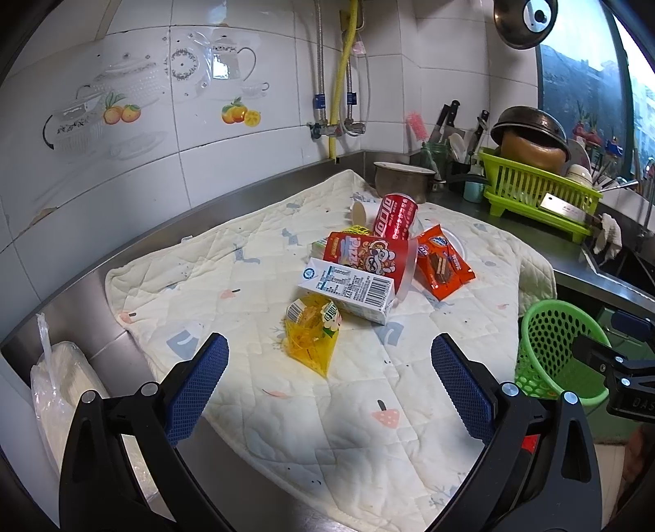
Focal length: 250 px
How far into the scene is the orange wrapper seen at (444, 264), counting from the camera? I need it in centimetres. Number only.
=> 35.9
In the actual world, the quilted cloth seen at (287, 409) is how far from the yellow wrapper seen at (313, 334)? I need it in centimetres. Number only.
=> 8.4
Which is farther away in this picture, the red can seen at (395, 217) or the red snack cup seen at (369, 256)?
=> red can
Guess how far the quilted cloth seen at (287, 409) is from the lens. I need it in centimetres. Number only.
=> 21.6
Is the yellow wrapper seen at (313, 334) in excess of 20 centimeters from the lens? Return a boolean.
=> true
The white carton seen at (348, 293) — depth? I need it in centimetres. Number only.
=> 28.0
